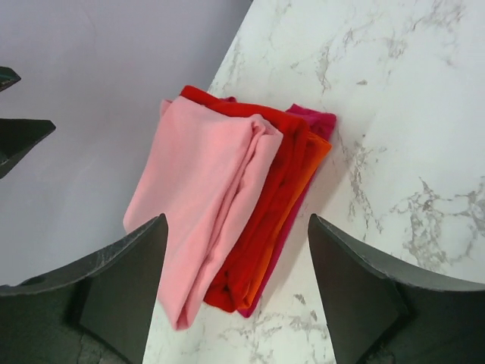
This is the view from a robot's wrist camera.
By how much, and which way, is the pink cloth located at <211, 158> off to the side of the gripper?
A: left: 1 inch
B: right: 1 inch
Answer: A
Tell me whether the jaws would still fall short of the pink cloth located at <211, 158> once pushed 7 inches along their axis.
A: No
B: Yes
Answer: A
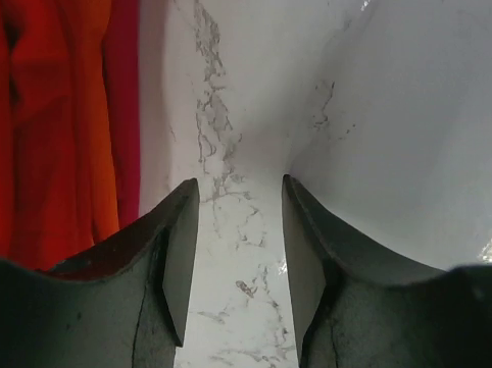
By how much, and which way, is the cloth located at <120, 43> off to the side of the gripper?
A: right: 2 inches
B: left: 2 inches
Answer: B
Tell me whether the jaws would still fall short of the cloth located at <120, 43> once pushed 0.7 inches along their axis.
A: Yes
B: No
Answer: A
